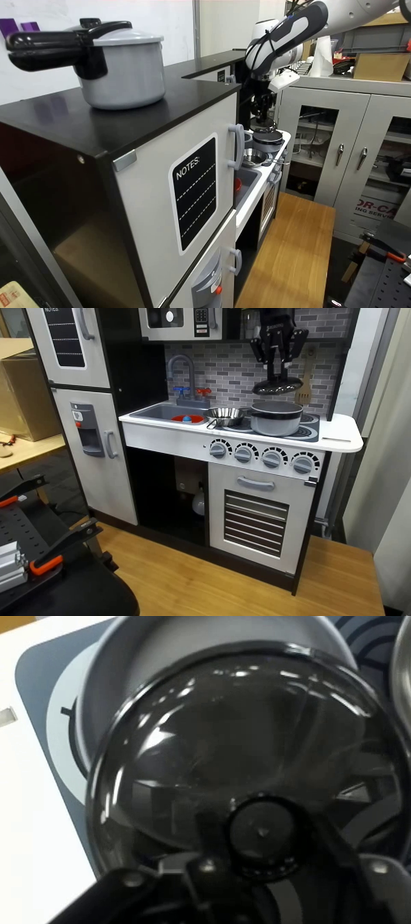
How much distance separates the camera from the pot near 176,633?
about 229 mm

Along the camera's viewing axis, how much farther is point 41,848 than the lid near 243,722?
about 146 mm

Estimate, in the real 3D scene, the distance from point 246,877 to the lid near 243,722.
about 51 mm

Please identify which of point 63,904 and point 32,715 is nearest the camera.
point 32,715

From this vantage point, how far off is point 193,788?
about 170 mm

depth from camera for point 18,755
about 290 mm

How far is the pot near 176,633 to point 193,788?
about 91 mm

camera to point 55,737 distance pls
about 286 mm

